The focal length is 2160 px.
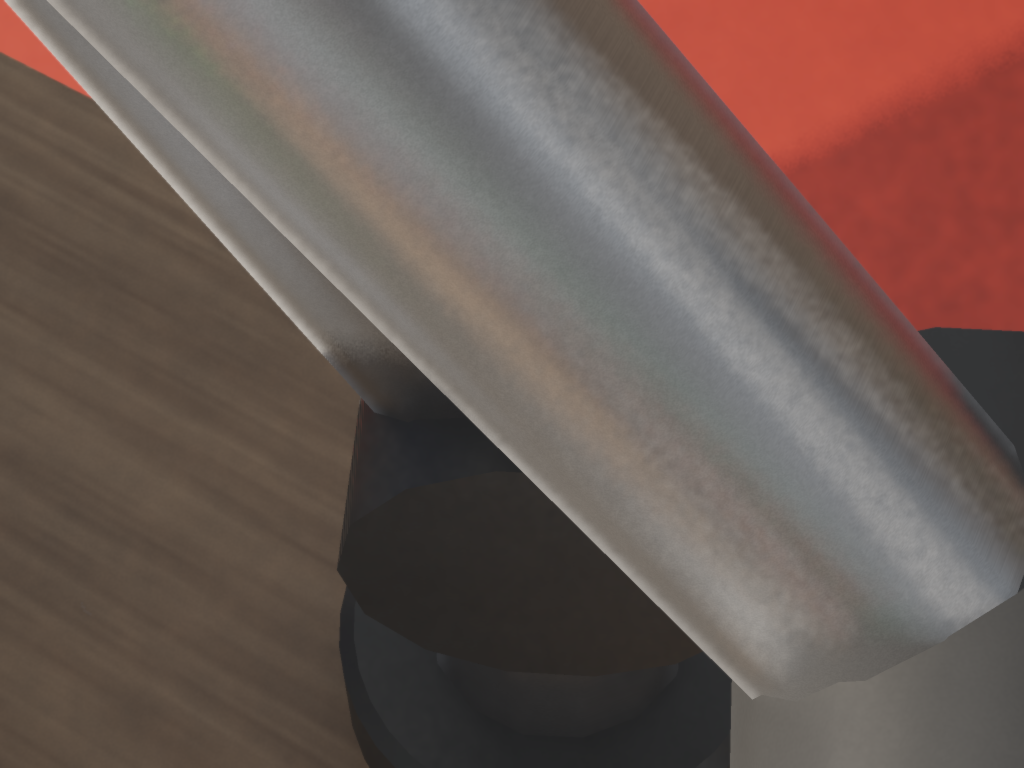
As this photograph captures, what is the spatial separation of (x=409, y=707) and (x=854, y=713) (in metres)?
0.194

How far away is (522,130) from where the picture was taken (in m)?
0.310

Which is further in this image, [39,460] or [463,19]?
[39,460]

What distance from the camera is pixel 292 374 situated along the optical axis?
0.631 meters

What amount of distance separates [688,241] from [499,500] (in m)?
0.098

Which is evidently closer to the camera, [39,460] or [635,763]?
[635,763]

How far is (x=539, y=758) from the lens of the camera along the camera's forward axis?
52.6 centimetres

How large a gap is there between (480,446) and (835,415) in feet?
0.279

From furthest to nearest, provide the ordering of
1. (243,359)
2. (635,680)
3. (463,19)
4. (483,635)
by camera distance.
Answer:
(243,359) → (635,680) → (483,635) → (463,19)

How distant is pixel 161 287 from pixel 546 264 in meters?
0.348

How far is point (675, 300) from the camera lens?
0.326 m

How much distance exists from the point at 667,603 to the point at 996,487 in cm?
5.9

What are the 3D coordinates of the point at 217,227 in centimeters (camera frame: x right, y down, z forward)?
(-5.2, -2.7, 37.9)

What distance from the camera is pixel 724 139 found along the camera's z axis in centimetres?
33.5

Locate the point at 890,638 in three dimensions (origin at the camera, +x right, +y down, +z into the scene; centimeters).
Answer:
(6.3, 4.2, 35.8)

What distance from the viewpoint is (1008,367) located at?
389mm

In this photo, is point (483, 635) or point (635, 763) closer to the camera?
point (483, 635)

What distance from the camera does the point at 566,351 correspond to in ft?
1.070

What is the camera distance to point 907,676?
359mm

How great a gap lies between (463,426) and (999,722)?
116 mm

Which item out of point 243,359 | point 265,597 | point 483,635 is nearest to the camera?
point 483,635

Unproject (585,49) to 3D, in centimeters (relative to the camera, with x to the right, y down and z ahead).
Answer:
(1.1, -4.9, 31.5)

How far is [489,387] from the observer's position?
33.5 cm
